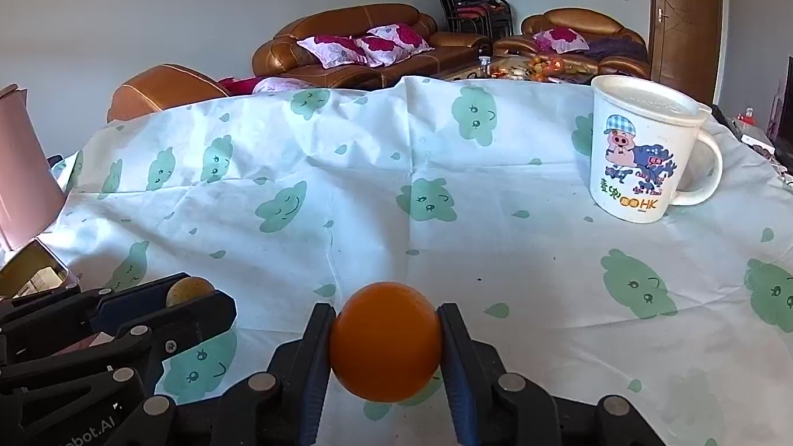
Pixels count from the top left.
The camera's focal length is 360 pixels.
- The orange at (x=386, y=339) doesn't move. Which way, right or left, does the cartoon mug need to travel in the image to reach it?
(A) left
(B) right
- A
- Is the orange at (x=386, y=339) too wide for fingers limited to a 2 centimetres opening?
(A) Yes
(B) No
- A
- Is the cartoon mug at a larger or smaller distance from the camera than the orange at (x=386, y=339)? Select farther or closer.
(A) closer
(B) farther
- B
